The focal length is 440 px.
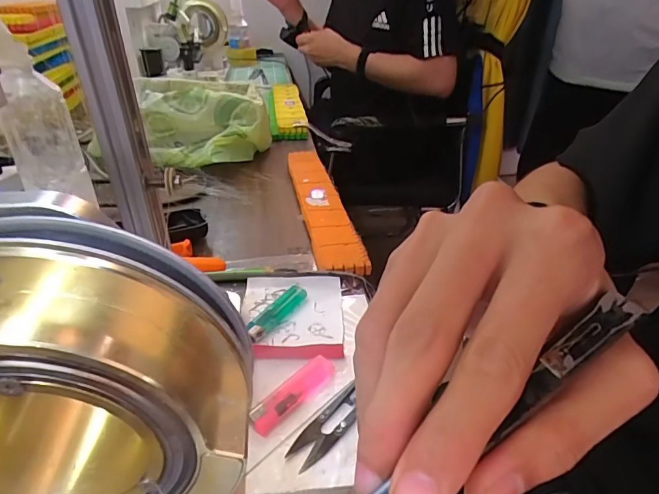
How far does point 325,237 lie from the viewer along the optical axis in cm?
51.5

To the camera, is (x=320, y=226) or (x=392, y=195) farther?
(x=392, y=195)

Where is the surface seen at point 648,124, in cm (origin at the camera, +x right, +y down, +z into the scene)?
(20.1, -7.7, 28.1)

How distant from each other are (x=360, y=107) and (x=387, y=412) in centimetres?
110.9

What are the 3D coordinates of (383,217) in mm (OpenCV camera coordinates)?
(214, -115, 1765)

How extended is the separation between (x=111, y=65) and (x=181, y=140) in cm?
46.8

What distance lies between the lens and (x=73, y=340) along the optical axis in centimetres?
12.8

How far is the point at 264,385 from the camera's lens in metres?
0.340

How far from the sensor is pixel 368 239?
5.608 feet

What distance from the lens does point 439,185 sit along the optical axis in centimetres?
126.0

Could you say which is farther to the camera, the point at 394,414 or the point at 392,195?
the point at 392,195

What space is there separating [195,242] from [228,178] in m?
0.180

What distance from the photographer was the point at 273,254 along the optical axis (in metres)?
0.508

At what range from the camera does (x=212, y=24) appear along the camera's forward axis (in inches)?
43.48

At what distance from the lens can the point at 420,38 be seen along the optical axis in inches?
37.66

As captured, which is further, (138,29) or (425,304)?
(138,29)

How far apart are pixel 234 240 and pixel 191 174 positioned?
0.645 feet

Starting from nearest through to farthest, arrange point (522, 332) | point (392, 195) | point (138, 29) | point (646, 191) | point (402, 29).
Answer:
1. point (522, 332)
2. point (646, 191)
3. point (402, 29)
4. point (138, 29)
5. point (392, 195)

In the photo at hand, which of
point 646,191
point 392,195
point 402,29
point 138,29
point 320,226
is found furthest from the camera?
point 392,195

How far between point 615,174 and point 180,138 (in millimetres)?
612

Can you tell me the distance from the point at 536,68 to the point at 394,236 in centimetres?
76.3

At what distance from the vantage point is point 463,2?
3.664ft

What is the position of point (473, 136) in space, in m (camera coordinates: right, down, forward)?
(0.342, -0.263, 1.064)
